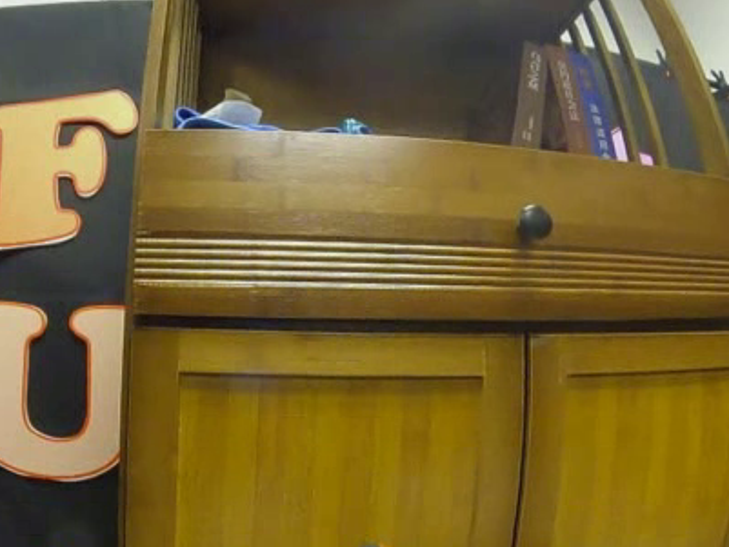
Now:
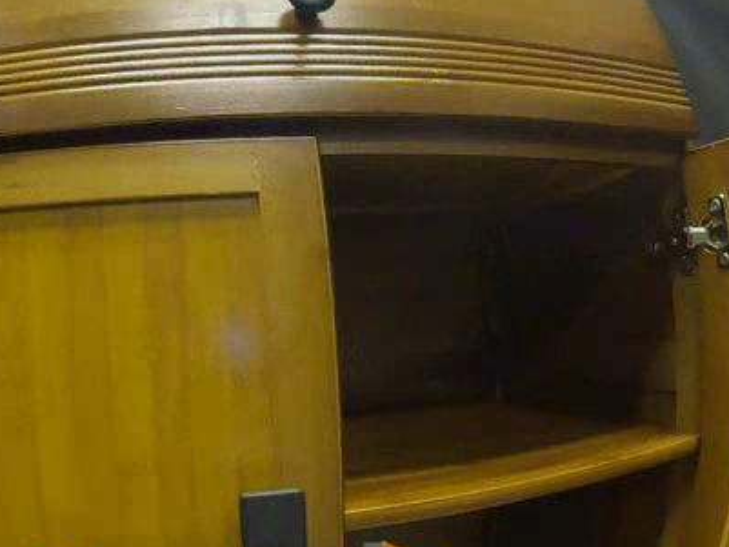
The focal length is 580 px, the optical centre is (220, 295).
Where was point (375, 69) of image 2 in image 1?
[570, 282]
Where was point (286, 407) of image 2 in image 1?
[476, 523]
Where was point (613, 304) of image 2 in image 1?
hidden
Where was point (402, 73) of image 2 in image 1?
[586, 285]
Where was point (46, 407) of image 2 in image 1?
[315, 523]
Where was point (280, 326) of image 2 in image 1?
[482, 468]
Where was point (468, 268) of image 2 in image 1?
hidden
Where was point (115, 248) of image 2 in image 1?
[382, 411]
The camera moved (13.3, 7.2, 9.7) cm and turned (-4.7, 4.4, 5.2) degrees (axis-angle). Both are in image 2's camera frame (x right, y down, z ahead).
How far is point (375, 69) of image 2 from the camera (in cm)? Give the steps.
Same point in image 1: (570, 282)
Lens distortion: too large to triangulate
Depth by eye ≈ 27.1 cm
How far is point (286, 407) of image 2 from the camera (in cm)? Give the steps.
Same point in image 1: (476, 523)
Lens distortion: too large to triangulate
Depth by eye ≈ 27.7 cm
